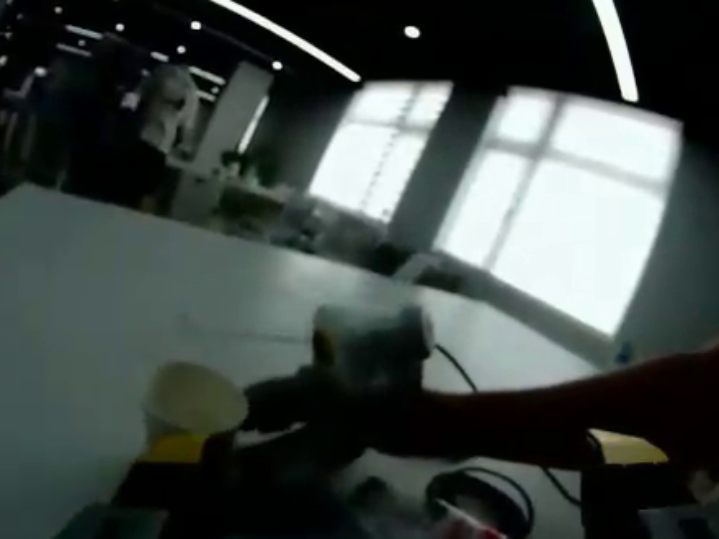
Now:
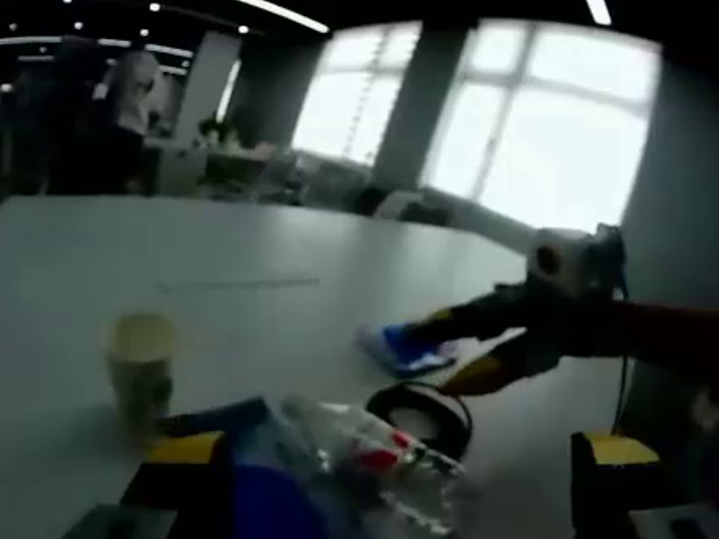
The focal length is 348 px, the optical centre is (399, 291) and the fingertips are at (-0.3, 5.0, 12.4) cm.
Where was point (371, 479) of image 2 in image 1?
out of view
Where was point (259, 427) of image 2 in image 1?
[332, 520]
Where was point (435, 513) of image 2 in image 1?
out of view
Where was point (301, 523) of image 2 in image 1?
out of view
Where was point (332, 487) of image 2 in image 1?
out of view
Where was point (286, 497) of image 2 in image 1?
out of view
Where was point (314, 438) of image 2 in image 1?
[389, 531]
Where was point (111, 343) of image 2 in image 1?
[151, 397]
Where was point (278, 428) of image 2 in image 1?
[347, 517]
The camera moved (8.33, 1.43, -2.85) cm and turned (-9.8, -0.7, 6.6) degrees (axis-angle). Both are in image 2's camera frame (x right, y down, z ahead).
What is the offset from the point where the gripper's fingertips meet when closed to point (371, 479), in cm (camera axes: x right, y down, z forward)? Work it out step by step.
In image 1: out of view, so can't triangulate
Depth by eye: about 23.0 cm
Right of the camera: about -2.1 cm
Down from the camera: about 14.0 cm
Offset = (right, down, depth) - fingertips = (-2.1, 14.0, 23.0) - (-0.3, 5.0, 12.4) = (-1.8, 9.0, 10.6) cm
If I closed now, would that point be between the fingertips? no
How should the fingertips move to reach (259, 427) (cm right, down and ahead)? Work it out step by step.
In image 1: (332, 520)
Lens distortion: too large to triangulate
Depth by eye: about 26.0 cm
Right of the camera: about -11.9 cm
Down from the camera: about 11.5 cm
Offset = (right, down, depth) - fingertips = (-11.9, 11.5, 26.0) - (-0.3, 5.0, 12.4) = (-11.6, 6.5, 13.6) cm
If I closed now, would that point be between the fingertips? no
